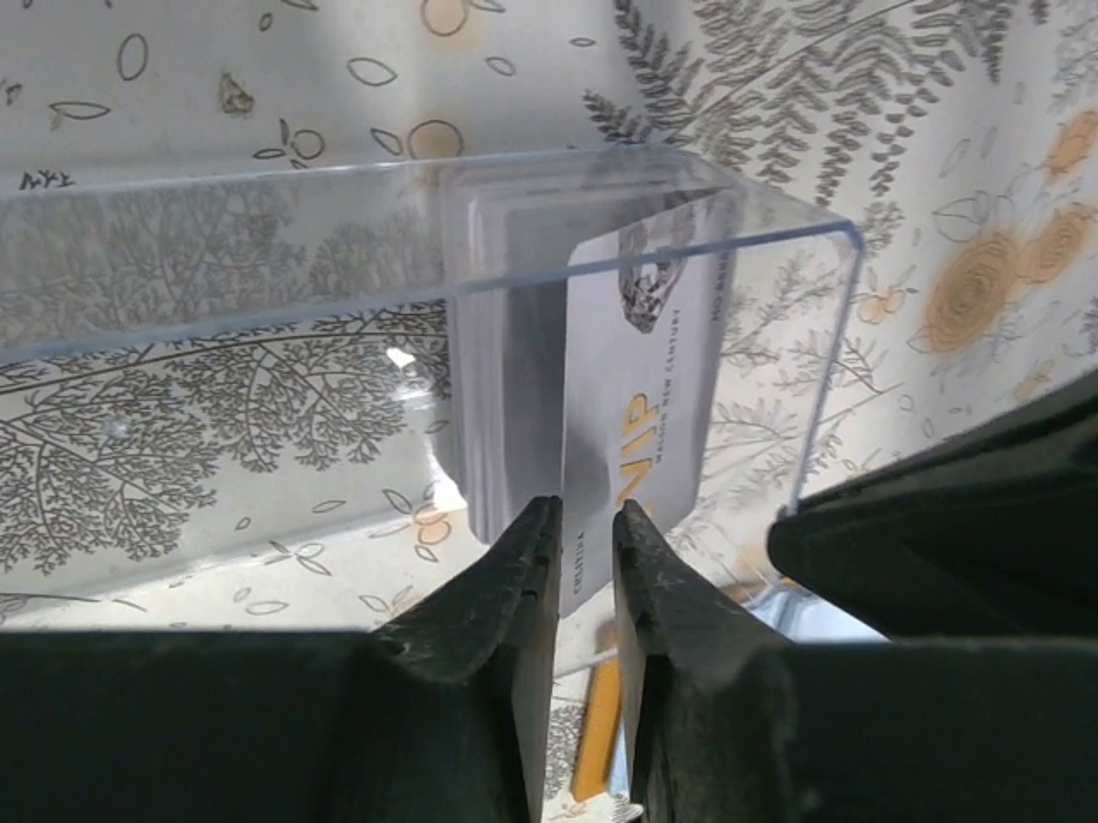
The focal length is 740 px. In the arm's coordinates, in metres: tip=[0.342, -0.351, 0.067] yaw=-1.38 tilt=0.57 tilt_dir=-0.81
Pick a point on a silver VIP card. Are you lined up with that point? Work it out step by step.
Silver VIP card: at (637, 396)
Where the gripper would land: (584, 511)
Offset right in the image: about 0.012 m
Offset up in the image: about 0.024 m
Image right, in the arm's axes = (cos(yaw), sin(yaw)) = (cos(-1.38), sin(-1.38)) = (0.190, -0.982)
Image up, in the arm's axes = (-sin(yaw), cos(yaw)) = (0.982, 0.190)
Move = offset right * image right + offset up * image up = 0.012 * (0.190, -0.982) + 0.024 * (0.982, 0.190) = (0.026, -0.007) m
New position = tip + move = (0.342, -0.351) + (0.026, -0.007) = (0.368, -0.358) m
Distance to move = sqrt(0.026^2 + (-0.007)^2) = 0.027 m
Lined up (within 0.02 m)? 0.027 >= 0.02, so no
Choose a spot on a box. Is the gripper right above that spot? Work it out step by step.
Box: at (210, 294)
Where the gripper would land: (584, 511)
Offset right in the image: about -0.056 m
Offset up in the image: about 0.039 m
Image right, in the arm's axes = (cos(yaw), sin(yaw)) = (cos(-1.38), sin(-1.38)) = (0.190, -0.982)
Image up, in the arm's axes = (-sin(yaw), cos(yaw)) = (0.982, 0.190)
Move = offset right * image right + offset up * image up = -0.056 * (0.190, -0.982) + 0.039 * (0.982, 0.190) = (0.028, 0.062) m
New position = tip + move = (0.342, -0.351) + (0.028, 0.062) = (0.370, -0.289) m
Distance to move = sqrt(0.028^2 + 0.062^2) = 0.068 m
Lined up (within 0.02 m)? 0.068 >= 0.02, so no
